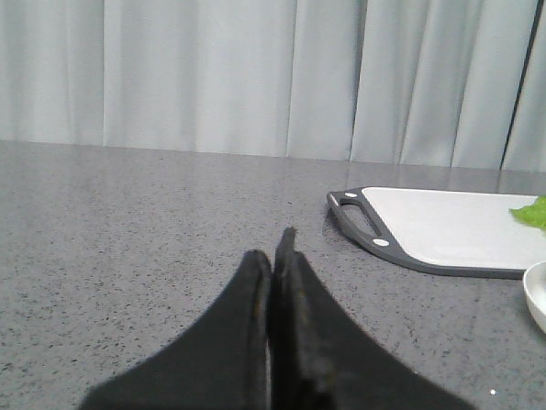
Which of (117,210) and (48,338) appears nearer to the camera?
(48,338)

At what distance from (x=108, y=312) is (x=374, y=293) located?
0.649 ft

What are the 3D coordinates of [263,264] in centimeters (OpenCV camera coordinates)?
(-0.2, 1.5, 11.6)

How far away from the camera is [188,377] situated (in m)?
0.064

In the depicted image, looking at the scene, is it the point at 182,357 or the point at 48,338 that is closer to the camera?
the point at 182,357

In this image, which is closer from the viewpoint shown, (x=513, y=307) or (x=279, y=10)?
(x=513, y=307)

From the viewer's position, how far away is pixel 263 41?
723 millimetres

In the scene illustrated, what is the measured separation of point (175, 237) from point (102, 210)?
0.109m

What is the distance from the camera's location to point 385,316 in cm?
32.9

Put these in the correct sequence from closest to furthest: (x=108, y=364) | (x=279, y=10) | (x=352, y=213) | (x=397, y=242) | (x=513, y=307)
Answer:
(x=108, y=364), (x=513, y=307), (x=397, y=242), (x=352, y=213), (x=279, y=10)

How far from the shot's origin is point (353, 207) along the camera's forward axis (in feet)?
1.820

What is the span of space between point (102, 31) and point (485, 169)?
69.7 centimetres

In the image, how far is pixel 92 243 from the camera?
1.350 ft

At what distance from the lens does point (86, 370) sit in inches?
10.19

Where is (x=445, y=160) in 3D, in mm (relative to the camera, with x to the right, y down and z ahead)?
(316, -82, 819)

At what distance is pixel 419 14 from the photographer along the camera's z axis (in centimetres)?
72.2

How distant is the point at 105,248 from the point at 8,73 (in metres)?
0.491

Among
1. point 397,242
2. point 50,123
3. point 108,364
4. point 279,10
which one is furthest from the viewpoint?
point 50,123

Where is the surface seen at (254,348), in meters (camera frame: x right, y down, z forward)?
(-0.003, 0.024, 0.078)

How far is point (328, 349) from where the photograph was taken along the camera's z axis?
0.074 meters

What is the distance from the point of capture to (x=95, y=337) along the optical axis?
11.28 inches

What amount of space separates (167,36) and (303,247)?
0.464 m

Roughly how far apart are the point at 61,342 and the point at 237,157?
0.524m
